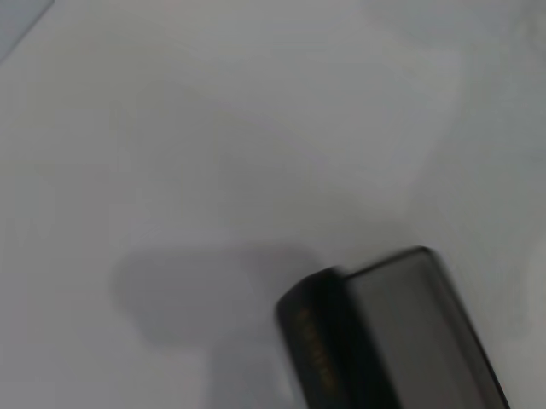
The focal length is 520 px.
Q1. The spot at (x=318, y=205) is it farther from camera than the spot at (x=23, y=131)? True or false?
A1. false

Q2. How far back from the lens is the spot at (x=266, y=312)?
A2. 10.5 in

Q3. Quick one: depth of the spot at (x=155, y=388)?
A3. 10.6 in

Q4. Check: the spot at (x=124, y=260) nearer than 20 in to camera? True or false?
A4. true

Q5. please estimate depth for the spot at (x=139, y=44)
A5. 12.5 in

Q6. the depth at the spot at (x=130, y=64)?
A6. 12.4 in

